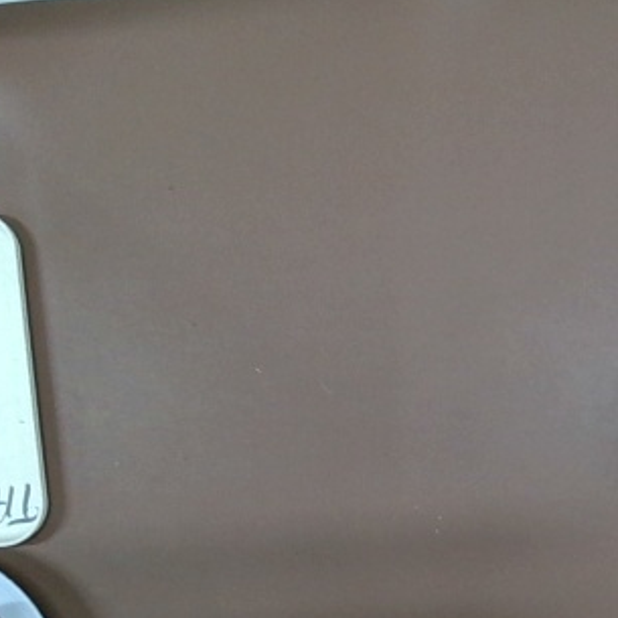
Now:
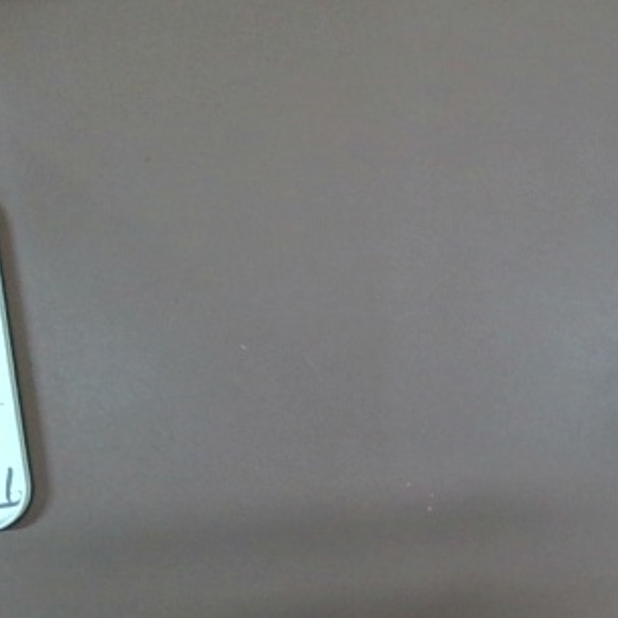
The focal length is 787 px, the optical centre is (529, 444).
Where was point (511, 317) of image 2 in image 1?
[520, 345]
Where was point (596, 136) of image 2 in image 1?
[605, 173]
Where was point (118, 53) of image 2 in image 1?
[146, 87]
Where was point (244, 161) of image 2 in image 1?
[264, 191]
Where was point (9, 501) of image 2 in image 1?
[25, 517]
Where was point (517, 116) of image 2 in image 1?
[529, 152]
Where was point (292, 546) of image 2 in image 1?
[302, 565]
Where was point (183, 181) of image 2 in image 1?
[205, 209]
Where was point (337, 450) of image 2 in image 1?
[348, 472]
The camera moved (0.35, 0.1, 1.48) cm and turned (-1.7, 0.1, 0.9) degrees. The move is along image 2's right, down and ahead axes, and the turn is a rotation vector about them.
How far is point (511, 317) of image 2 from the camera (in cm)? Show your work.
Match in image 1: (520, 345)
Lens distortion: small
Without the rotation = (520, 345) rotated by (1.7, -0.1, -0.9) degrees = (517, 321)
Shift in x = 517 - 511 = 6 px, too small to triangulate
Estimated depth: about 58.5 cm
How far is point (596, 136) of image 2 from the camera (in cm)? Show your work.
Match in image 1: (605, 173)
Lens distortion: small
Without the rotation = (605, 173) rotated by (1.7, -0.1, -0.9) degrees = (600, 145)
Shift in y = 145 - 136 = 9 px, too small to triangulate
Estimated depth: about 57.7 cm
